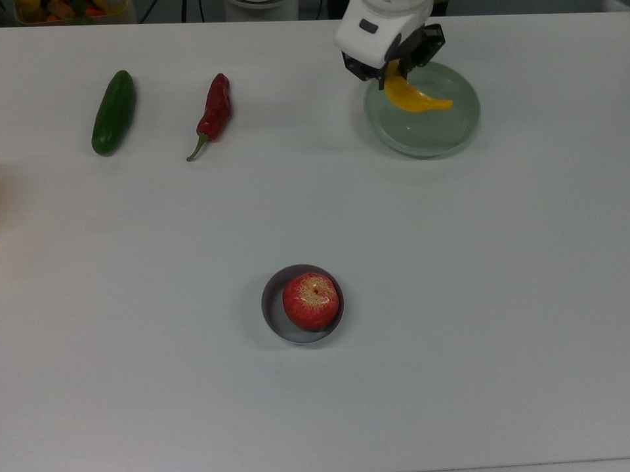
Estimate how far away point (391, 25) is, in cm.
64.0
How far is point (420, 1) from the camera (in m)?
0.624
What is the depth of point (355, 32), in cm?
65.1
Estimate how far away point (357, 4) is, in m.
0.650
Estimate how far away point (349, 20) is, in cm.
65.3
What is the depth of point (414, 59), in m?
0.809
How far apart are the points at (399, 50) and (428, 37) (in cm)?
7.1
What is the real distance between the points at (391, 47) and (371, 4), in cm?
5.1
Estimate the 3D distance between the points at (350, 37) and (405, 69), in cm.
18.4
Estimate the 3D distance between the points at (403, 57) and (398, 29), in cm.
13.2
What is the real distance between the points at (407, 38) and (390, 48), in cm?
6.0
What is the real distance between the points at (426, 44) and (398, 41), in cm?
13.6
